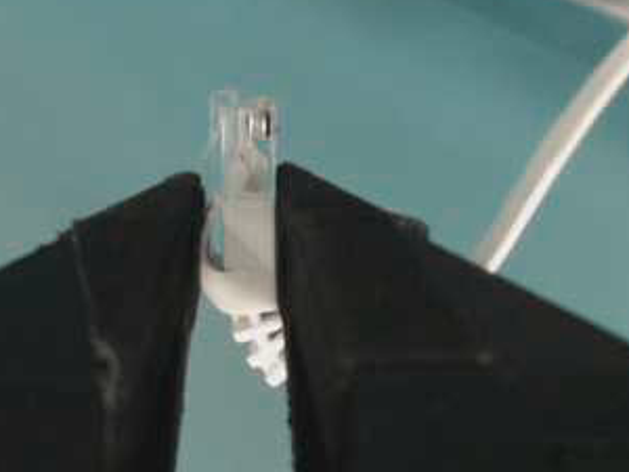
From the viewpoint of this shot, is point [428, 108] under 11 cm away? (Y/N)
N
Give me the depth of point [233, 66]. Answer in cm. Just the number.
23.2
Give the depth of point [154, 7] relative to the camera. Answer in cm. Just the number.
23.4
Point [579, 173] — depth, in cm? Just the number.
22.1
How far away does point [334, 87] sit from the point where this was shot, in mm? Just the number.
229
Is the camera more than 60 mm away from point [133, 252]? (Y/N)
Y
